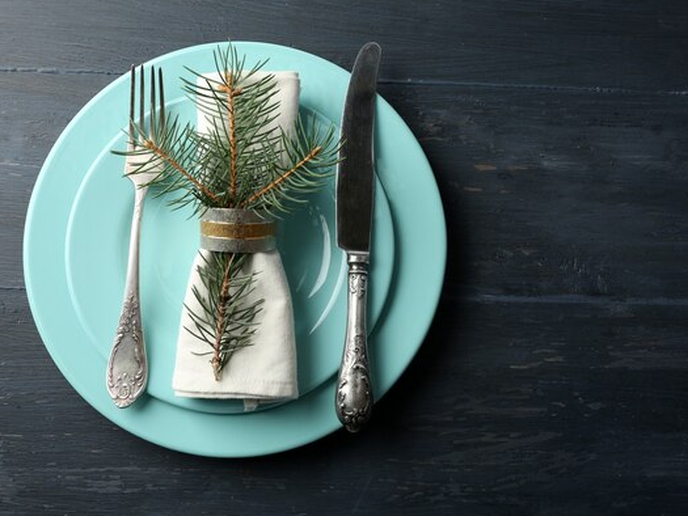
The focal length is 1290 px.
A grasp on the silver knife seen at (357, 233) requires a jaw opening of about 2.0cm.
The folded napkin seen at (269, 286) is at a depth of 80.4cm.
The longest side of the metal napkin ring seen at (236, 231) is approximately 4.5cm.
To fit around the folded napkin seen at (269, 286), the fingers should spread 6.5cm.
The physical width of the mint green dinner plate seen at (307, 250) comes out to 27.1cm.
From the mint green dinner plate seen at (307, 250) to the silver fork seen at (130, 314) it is 11.9cm.
